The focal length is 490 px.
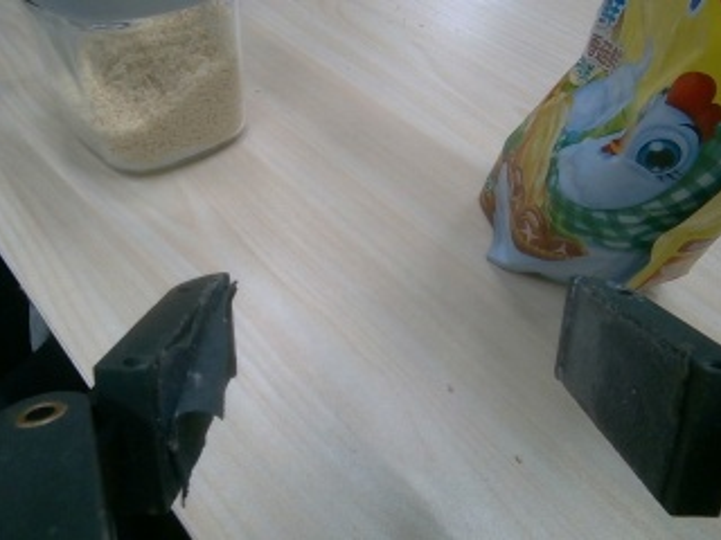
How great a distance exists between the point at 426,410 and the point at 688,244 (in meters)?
0.096

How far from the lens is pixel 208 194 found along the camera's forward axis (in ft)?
0.695

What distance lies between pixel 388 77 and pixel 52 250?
0.664 ft

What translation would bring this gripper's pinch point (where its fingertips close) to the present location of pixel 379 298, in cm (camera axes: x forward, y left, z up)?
(7.7, -0.1, -0.4)

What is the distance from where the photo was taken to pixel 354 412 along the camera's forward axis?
0.160 meters

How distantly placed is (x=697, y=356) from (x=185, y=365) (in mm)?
73

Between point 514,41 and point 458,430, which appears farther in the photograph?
point 514,41

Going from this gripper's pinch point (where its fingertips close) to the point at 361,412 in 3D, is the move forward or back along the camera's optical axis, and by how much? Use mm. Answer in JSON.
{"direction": "forward", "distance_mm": 48}

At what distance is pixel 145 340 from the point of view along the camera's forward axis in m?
0.071

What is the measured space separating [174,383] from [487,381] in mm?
128

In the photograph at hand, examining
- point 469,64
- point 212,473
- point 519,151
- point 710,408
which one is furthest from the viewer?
point 469,64

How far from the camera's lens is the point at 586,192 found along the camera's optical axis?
147 mm

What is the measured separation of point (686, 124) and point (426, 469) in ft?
0.388

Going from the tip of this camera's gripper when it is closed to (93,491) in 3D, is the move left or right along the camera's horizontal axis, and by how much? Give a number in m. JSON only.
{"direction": "left", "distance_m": 0.034}

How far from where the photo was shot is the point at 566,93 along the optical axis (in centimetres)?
17.5

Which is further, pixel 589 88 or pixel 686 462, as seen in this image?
pixel 589 88

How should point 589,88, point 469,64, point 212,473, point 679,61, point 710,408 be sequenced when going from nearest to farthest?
point 710,408 → point 679,61 → point 212,473 → point 589,88 → point 469,64

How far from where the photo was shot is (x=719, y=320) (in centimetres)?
20.6

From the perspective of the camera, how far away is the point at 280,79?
0.904ft

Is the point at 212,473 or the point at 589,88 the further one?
the point at 589,88

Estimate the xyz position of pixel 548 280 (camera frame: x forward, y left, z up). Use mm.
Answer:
(206, -79, -4)

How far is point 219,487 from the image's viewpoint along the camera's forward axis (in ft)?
0.461

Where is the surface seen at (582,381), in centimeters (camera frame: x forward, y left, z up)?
(9.5, -4.3, -2.1)

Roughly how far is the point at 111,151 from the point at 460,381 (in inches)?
6.72

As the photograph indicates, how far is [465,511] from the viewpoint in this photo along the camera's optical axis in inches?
5.71

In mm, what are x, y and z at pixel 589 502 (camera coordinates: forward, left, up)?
(151, -70, -72)

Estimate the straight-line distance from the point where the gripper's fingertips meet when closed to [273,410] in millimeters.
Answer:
68
